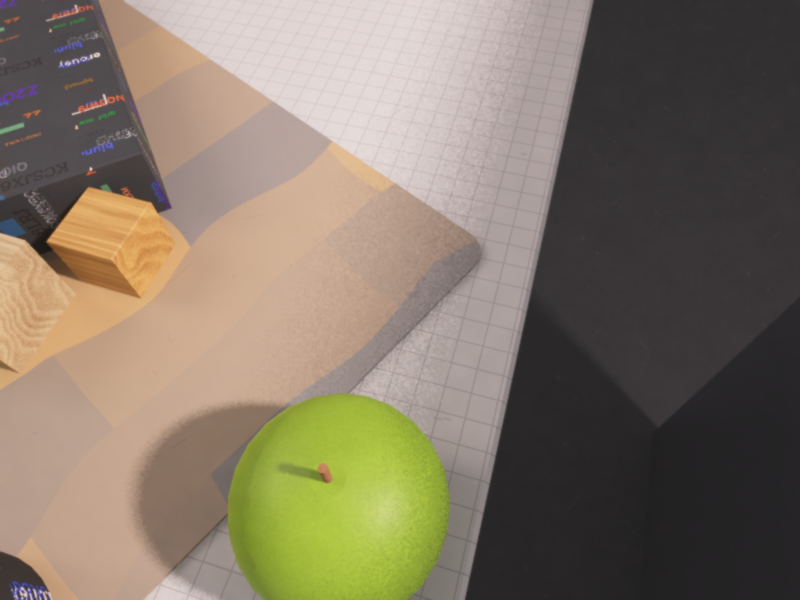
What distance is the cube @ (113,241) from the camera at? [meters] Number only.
0.232
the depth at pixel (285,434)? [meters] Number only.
0.165
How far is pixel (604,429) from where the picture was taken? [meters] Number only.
0.902
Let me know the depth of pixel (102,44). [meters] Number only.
0.283
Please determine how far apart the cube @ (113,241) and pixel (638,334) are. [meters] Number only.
0.909
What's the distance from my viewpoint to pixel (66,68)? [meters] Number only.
0.274
